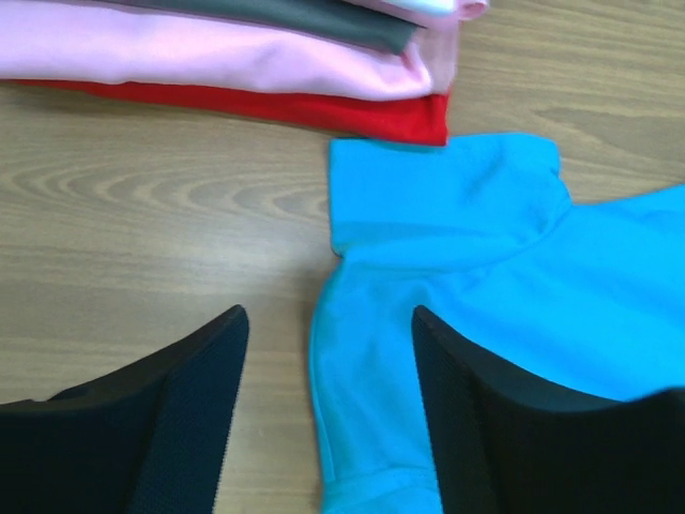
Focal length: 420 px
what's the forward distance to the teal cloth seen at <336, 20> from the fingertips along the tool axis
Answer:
126 mm ahead.
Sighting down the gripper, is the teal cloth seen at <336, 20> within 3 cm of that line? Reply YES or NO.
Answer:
NO.
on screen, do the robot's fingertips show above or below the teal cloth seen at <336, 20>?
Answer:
The robot's fingertips appear below the teal cloth seen at <336, 20> in the picture.
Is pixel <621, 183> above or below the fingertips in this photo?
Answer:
In the photo, pixel <621, 183> is above the fingertips.
